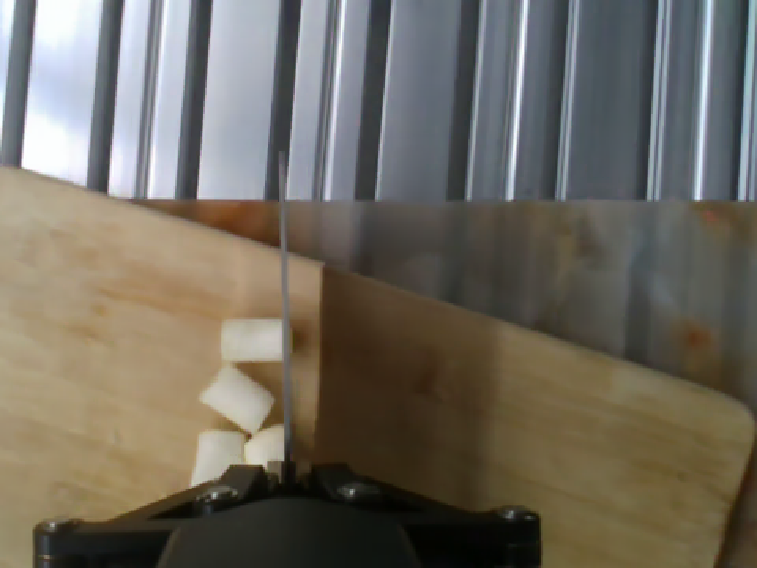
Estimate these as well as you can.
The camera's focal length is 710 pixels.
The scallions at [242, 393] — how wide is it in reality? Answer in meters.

Approx. 0.018 m

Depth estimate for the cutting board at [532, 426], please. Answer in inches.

Approx. 11.4 in

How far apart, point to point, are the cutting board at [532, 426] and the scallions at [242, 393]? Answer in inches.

Approx. 4.7 in

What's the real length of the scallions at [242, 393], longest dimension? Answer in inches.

Approx. 1.0 in

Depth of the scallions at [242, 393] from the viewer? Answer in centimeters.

Approx. 28.1 cm

